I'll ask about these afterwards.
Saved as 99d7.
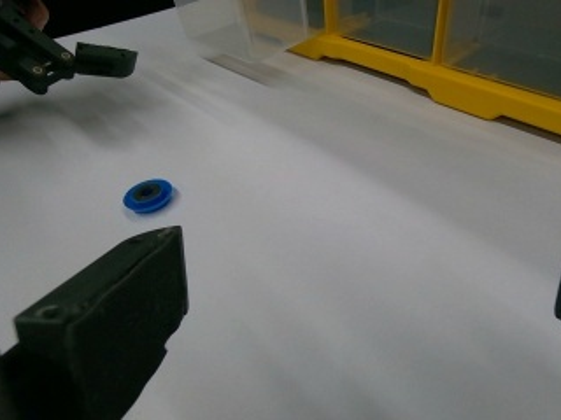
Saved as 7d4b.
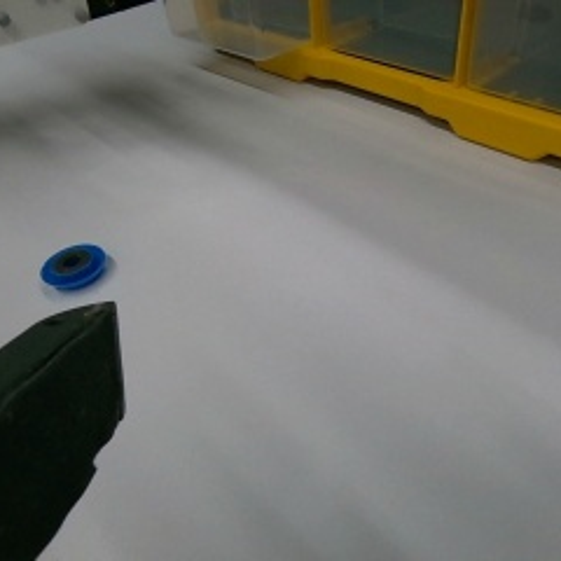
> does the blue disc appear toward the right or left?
left
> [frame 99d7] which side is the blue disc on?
left
